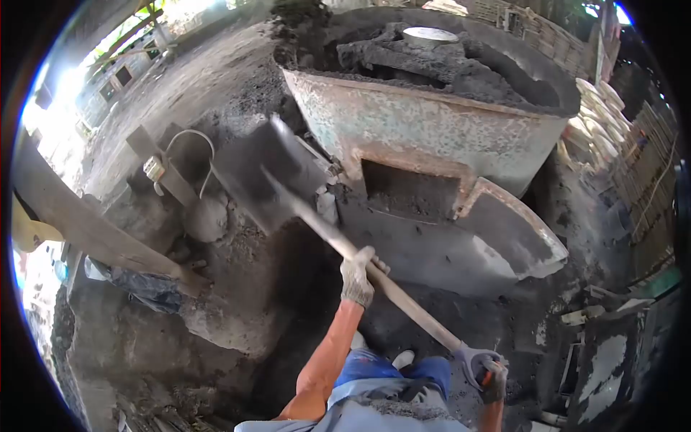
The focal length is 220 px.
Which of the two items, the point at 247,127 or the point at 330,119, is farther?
the point at 247,127

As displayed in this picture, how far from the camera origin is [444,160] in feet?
1.941

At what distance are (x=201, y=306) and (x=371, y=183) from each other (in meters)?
0.926

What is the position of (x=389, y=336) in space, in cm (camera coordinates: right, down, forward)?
(23.2, 73.2, 120.1)

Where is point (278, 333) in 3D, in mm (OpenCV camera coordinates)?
(-451, 710, 1169)

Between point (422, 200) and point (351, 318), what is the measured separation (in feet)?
2.076

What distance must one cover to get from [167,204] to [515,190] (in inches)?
57.68

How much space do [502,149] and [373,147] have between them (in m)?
0.400

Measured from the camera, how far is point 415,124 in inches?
20.09

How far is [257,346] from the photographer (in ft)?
3.213

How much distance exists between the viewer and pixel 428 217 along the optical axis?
36.02 inches

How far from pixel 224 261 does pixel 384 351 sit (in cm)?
102.4

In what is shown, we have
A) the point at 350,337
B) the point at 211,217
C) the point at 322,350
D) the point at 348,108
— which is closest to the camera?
the point at 322,350

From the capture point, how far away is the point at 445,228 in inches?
35.57

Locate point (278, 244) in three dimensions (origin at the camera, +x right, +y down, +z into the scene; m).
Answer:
(-0.350, 0.130, 1.006)

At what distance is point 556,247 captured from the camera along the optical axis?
1.540 ft

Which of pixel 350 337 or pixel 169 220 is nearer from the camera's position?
pixel 350 337

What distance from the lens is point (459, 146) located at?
1.743 ft

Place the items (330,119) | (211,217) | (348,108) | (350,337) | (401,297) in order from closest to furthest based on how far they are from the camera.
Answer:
1. (350,337)
2. (401,297)
3. (348,108)
4. (330,119)
5. (211,217)

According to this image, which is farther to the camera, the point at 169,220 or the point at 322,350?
the point at 169,220

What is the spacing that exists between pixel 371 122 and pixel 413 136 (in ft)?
0.397

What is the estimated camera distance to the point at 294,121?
814 mm

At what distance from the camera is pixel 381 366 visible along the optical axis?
599 mm
